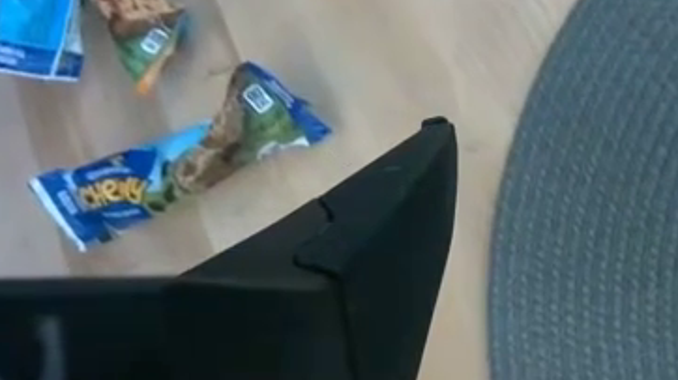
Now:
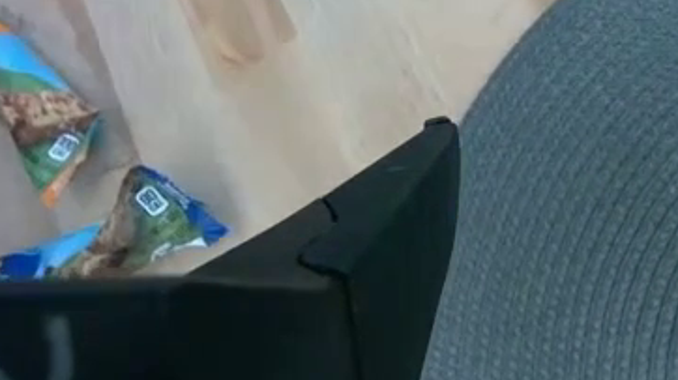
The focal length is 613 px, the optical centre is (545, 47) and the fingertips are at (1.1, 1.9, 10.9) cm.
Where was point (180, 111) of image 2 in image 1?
[278, 14]
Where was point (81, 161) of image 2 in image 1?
[170, 55]
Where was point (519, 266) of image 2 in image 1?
[626, 169]
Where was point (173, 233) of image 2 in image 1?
[278, 132]
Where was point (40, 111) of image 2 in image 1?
[131, 6]
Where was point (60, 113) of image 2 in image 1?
[150, 8]
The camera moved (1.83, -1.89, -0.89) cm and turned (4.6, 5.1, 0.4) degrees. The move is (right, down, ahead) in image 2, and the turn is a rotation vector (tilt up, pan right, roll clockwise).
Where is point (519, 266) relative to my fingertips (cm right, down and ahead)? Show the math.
Same point in image 1: (626, 169)
Lens distortion: small
With the camera's turn undone = (626, 169) rotated by (-4.6, -5.1, -0.4) degrees = (573, 220)
Disparity in x = 573 - 519 = 54 px
Pixels from centre = 573 - 545 = 28 px
Depth = (focal length * move right - pixels from centre * move ahead) / disparity = (613 * 1.83 - 28 * (-0.89)) / 54 = (1121.79 - (-24.92)) / 54 = 1146.71 / 54 = 21.2 cm
Right of the camera = (x - centre x) * depth / focal length = (519 - 545) * 21.2 / 613 = -0.9 cm
Down from the camera = (y - centre y) * depth / focal length = (266 - 47) * 21.2 / 613 = 7.6 cm
From the fingertips = (right, down, depth) - fingertips = (-0.9, 7.6, 21.2) - (1.1, 1.9, 10.9) = (-2.0, 5.7, 10.3) cm
Would closing now pinch that exact spot? no
